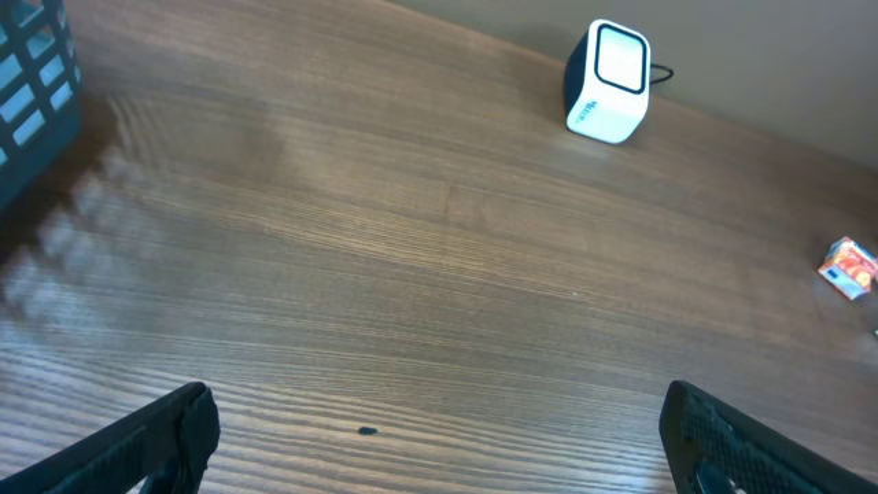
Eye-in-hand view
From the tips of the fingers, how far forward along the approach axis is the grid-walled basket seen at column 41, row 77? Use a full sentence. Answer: Along the tool axis, the grid-walled basket seen at column 41, row 77 sits beyond the tool tip by 9.3 in.
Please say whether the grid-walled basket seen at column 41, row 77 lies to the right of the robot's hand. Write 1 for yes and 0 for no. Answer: 0
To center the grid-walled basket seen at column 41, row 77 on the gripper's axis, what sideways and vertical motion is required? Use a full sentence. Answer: To center the grid-walled basket seen at column 41, row 77 on the tool axis, the gripper moves 10.2 in left and 1.8 in up.
